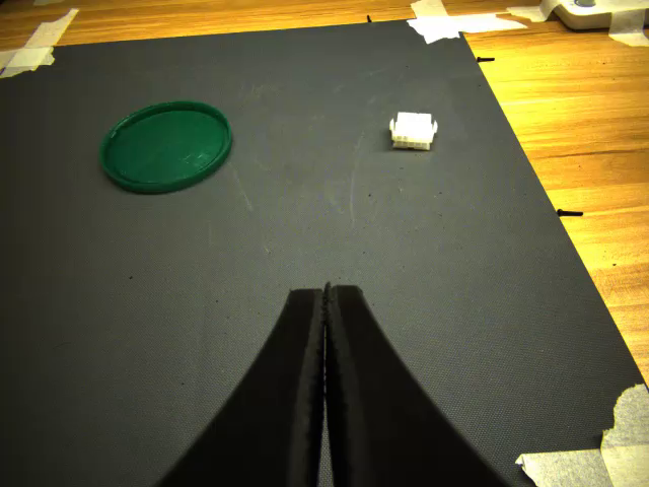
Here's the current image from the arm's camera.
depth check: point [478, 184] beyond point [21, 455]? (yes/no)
yes
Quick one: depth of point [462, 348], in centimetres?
26.5
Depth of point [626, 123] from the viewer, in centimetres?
36.4
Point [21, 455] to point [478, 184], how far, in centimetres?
24.4
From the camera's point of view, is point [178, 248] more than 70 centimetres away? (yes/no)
no
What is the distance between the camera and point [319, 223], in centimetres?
31.4
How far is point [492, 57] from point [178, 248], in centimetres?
24.6
